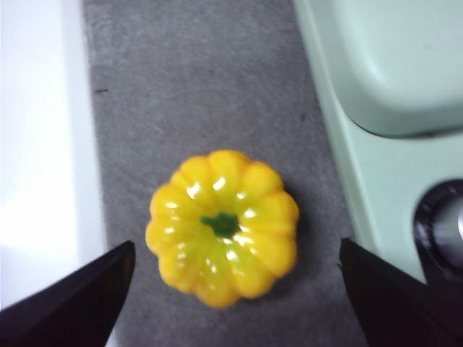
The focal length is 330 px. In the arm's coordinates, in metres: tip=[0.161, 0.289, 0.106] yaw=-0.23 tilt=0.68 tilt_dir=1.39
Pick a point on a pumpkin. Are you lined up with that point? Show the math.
Pumpkin: at (222, 228)
Where the gripper would land, going straight down: (241, 256)
Gap right in the picture: about -0.009 m
Gap up in the picture: about 0.012 m
Picture right, in the arm's axes = (cos(yaw), sin(yaw)) = (cos(-0.23), sin(-0.23)) = (0.974, -0.228)
Picture up, in the arm's axes = (-sin(yaw), cos(yaw)) = (0.228, 0.974)
Move = gap right * picture right + gap up * picture up = -0.009 * (0.974, -0.228) + 0.012 * (0.228, 0.974) = (-0.006, 0.014) m
New position = tip + move = (0.161, 0.289) + (-0.006, 0.014) = (0.155, 0.303) m
Length of the move = sqrt((-0.006)^2 + 0.014^2) = 0.015 m
Lined up (within 0.02 m)? 0.015 < 0.02, so yes
